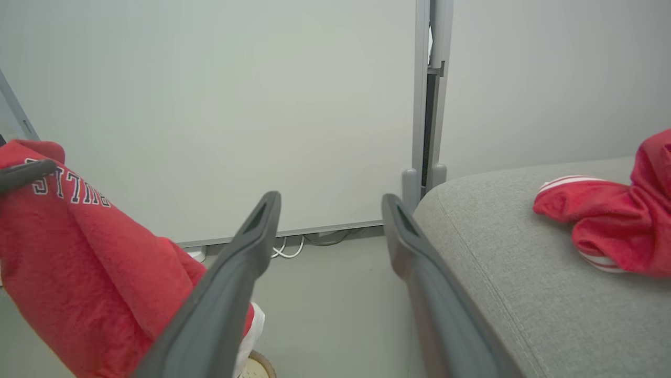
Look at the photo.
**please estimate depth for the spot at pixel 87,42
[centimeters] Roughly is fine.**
52

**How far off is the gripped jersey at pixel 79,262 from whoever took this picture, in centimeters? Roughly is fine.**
17

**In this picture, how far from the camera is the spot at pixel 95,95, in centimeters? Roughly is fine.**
57

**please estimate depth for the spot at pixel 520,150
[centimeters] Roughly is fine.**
69

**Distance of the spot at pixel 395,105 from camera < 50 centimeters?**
No.

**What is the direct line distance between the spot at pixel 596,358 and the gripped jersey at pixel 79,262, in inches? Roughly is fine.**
15

